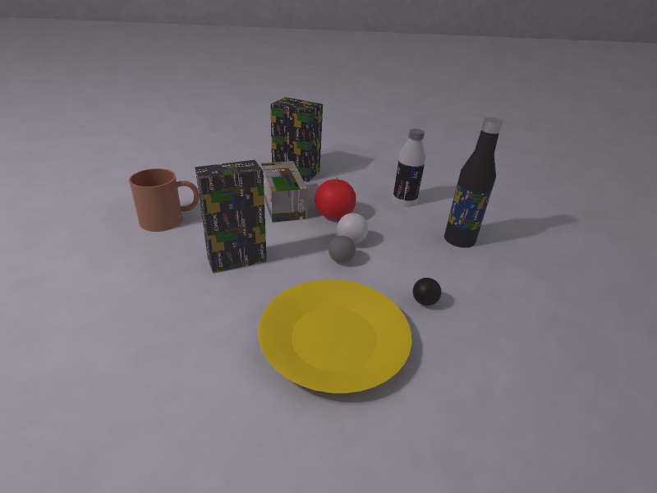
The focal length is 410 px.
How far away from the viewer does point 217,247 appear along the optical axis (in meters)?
0.651

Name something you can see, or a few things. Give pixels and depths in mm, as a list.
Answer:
- bottle [474,188]: 709 mm
- ball [353,227]: 729 mm
- mug [159,200]: 733 mm

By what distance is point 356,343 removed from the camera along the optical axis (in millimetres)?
562

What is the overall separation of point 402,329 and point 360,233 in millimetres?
220

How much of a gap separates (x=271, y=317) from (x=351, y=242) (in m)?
0.199

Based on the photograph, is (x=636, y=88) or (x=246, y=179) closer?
(x=246, y=179)

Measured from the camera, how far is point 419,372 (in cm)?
53.3

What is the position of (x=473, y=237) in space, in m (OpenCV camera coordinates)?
(0.269, -0.016, 0.768)

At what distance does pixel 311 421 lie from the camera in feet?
1.540

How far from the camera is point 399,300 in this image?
646mm

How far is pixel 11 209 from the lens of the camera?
2.624 feet

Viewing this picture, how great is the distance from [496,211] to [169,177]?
67.7 centimetres

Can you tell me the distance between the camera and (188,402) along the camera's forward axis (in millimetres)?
481

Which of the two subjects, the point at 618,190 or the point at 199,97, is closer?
the point at 618,190

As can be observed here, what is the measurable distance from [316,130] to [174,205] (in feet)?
1.178

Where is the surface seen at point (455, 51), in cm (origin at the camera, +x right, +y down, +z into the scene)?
(79.4, -122.1, 259.2)

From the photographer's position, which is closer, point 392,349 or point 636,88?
point 392,349

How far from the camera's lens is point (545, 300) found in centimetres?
66.5
